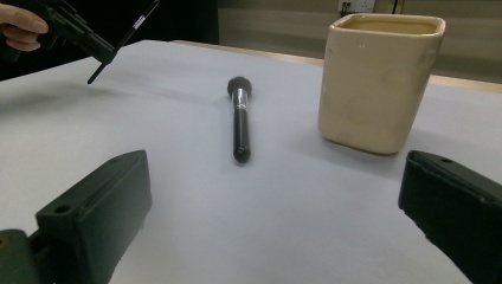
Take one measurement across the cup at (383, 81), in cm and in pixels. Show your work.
Actual size ~ 7.9 cm
Opposite edges: (324, 71), (425, 88)
Size in pixels = sqrt((425 - 324)**2 + (88 - 71)**2) = 102 px
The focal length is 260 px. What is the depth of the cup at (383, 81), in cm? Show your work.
Distance from the camera = focal length * actual size / size in pixels = 260 * 7.9 / 102 = 20.1 cm
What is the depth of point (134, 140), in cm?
28.4
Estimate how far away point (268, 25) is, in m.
1.61
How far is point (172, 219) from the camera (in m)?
0.19
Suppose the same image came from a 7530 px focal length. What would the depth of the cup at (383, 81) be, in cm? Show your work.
Distance from the camera = focal length * actual size / size in pixels = 7530 * 7.9 / 102 = 583.2 cm
